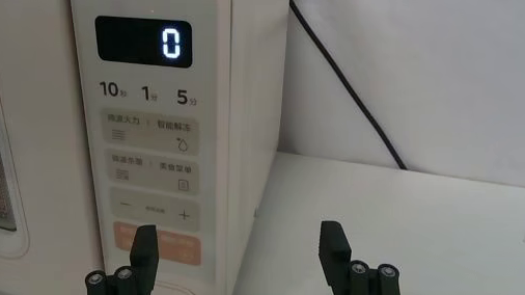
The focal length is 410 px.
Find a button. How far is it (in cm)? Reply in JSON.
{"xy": [154, 209], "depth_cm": 24.7}
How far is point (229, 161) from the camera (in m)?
0.234
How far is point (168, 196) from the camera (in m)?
0.241
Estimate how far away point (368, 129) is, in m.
0.505
